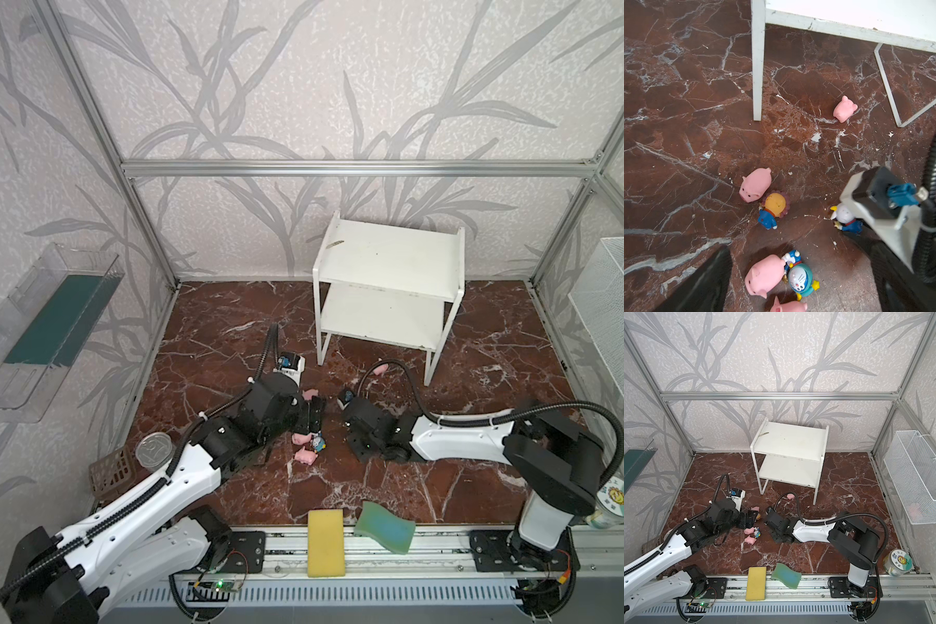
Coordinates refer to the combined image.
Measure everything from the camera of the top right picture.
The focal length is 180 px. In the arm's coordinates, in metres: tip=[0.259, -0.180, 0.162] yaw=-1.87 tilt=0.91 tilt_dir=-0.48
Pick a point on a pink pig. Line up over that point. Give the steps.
Pink pig: at (764, 276)
Going straight down, the gripper lands at: (772, 247)
Gap right in the image ≈ -0.009 m
Gap up in the image ≈ -0.027 m
Image right, in the arm's axes = (cos(yaw), sin(yaw)) = (cos(-1.87), sin(-1.87)) = (-0.295, -0.956)
Image up, in the arm's axes = (-sin(yaw), cos(yaw)) = (0.956, -0.295)
Move = gap right × image right + gap up × image up = -0.009 × (-0.295, -0.956) + (-0.027) × (0.956, -0.295) = (-0.023, 0.017) m
Goal = tip + move = (0.259, -0.180) + (-0.023, 0.017) = (0.236, -0.163) m
Distance to move = √((-0.023)² + 0.017²) = 0.029 m
Lined up to begin with (within 0.02 m)? 0.029 ≥ 0.02, so no
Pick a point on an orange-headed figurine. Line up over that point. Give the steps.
Orange-headed figurine: at (774, 205)
Going straight down, the gripper lands at: (772, 247)
Gap right in the image ≈ -0.002 m
Gap up in the image ≈ 0.045 m
Image right, in the arm's axes = (cos(yaw), sin(yaw)) = (cos(-1.87), sin(-1.87)) = (-0.295, -0.956)
Image up, in the arm's axes = (-sin(yaw), cos(yaw)) = (0.956, -0.295)
Move = gap right × image right + gap up × image up = -0.002 × (-0.295, -0.956) + 0.045 × (0.956, -0.295) = (0.044, -0.011) m
Goal = tip + move = (0.259, -0.180) + (0.044, -0.011) = (0.303, -0.191) m
Distance to move = √(0.044² + (-0.011)²) = 0.045 m
Lined up to begin with (within 0.02 m)? 0.045 ≥ 0.02, so no
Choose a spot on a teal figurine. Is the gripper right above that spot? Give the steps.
Teal figurine: at (800, 278)
Going straight down, the gripper lands at: (772, 247)
Gap right in the image ≈ 0.031 m
Gap up in the image ≈ -0.030 m
Image right, in the arm's axes = (cos(yaw), sin(yaw)) = (cos(-1.87), sin(-1.87)) = (-0.295, -0.956)
Image up, in the arm's axes = (-sin(yaw), cos(yaw)) = (0.956, -0.295)
Move = gap right × image right + gap up × image up = 0.031 × (-0.295, -0.956) + (-0.030) × (0.956, -0.295) = (-0.038, -0.021) m
Goal = tip + move = (0.259, -0.180) + (-0.038, -0.021) = (0.221, -0.201) m
Distance to move = √((-0.038)² + (-0.021)²) = 0.043 m
Lined up (within 0.02 m)? 0.043 ≥ 0.02, so no
